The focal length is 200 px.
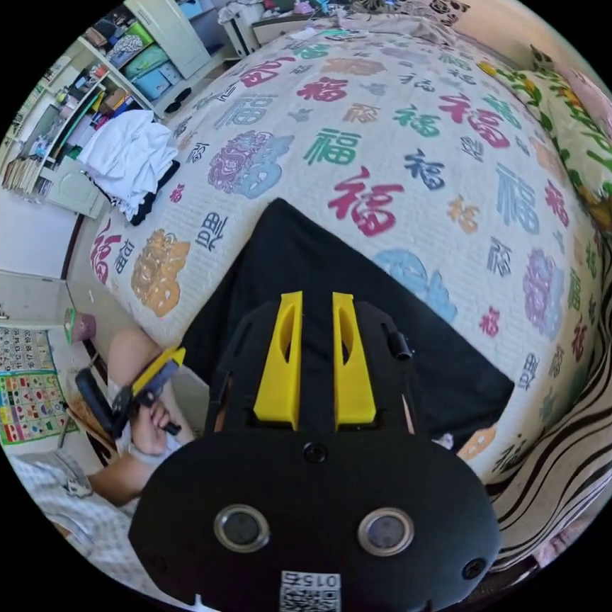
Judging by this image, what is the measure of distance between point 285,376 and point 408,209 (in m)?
0.28

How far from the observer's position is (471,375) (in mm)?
213

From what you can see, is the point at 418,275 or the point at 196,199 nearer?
the point at 418,275

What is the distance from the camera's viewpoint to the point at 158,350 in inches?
12.04

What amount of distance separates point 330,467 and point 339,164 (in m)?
0.34

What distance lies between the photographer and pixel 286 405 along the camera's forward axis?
0.06 metres

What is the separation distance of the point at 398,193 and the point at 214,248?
0.963 feet

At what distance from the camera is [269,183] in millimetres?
275

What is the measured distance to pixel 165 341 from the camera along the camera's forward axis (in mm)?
304

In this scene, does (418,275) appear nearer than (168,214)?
Yes

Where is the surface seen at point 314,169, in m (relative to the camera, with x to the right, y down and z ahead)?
(0.011, -0.210, 0.261)

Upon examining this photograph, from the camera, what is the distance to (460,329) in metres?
0.22

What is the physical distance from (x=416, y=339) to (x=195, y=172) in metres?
0.49

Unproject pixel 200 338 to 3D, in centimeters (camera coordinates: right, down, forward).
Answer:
(-16.7, 5.3, 28.7)

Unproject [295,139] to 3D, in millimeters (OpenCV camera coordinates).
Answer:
(-22, -287, 269)

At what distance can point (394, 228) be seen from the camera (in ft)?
0.78

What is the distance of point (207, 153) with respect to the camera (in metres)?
0.30

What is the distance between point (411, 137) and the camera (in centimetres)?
22.9

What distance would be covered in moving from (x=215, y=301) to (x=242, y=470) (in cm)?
27.8

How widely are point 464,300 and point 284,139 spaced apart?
39.2 centimetres

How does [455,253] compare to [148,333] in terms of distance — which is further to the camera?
[148,333]
